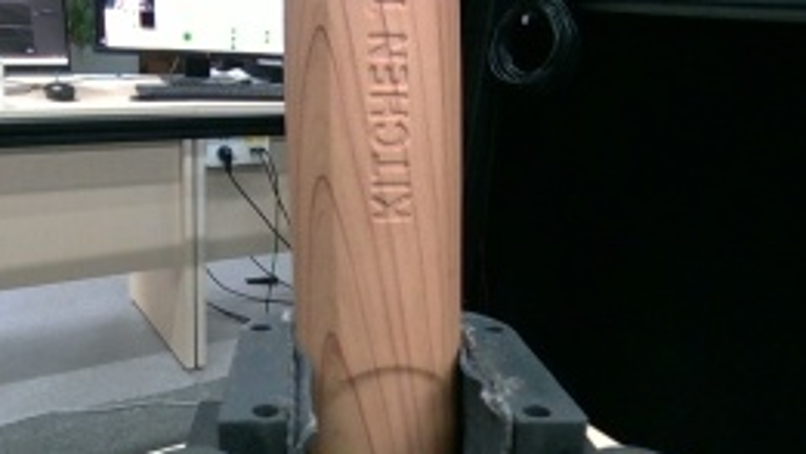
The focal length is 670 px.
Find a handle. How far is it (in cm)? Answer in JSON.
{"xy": [378, 208], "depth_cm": 9.5}
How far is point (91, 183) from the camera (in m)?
1.580
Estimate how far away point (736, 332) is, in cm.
113.1
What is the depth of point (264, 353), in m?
0.101
